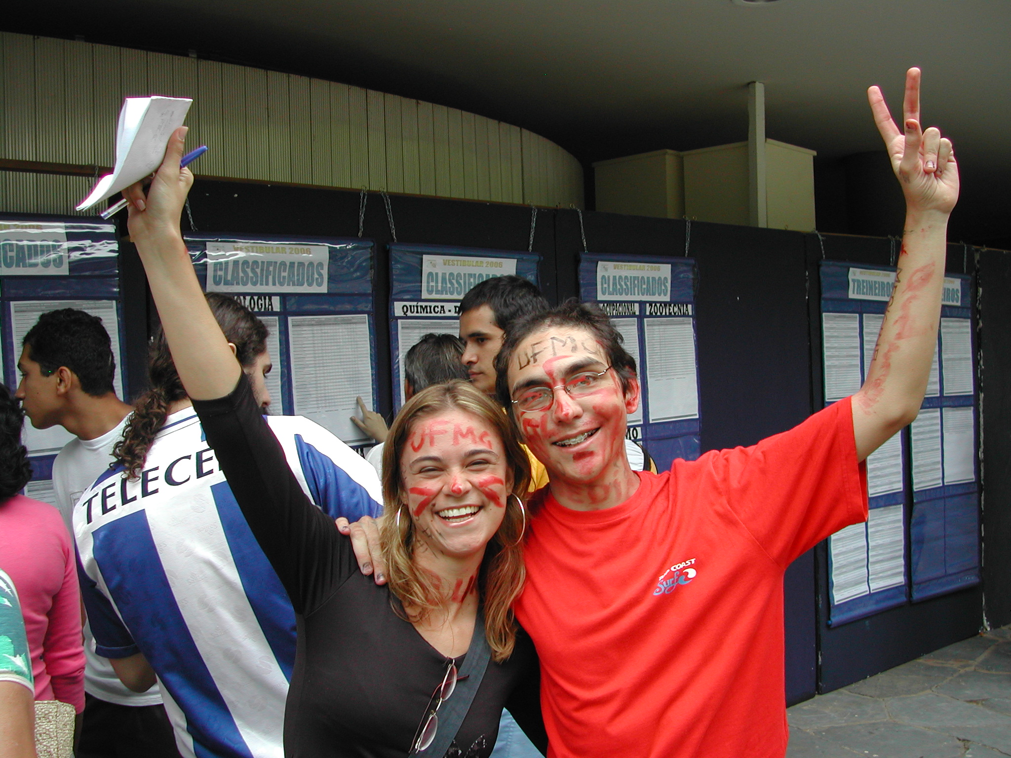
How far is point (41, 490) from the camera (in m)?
2.523
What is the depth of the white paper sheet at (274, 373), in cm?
293.8
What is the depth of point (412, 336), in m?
3.260
